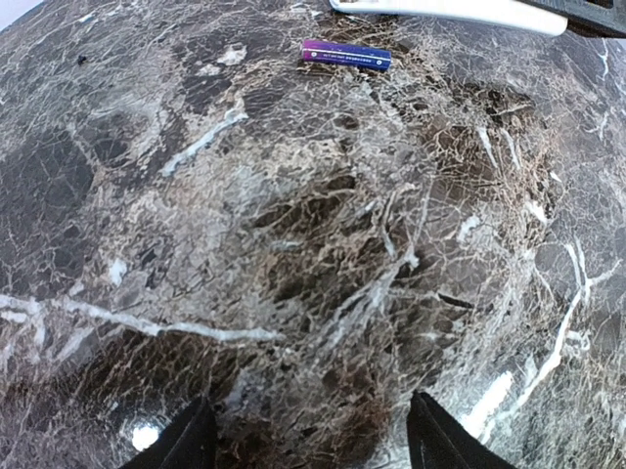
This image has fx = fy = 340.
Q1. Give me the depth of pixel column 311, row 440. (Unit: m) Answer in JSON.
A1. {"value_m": 0.097}

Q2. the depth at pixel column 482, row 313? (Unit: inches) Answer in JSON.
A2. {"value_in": 4.6}

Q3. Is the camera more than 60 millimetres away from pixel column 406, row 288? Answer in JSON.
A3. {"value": true}

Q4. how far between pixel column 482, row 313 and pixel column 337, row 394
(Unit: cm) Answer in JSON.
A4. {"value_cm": 6.5}

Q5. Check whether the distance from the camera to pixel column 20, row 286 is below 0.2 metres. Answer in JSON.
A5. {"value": true}

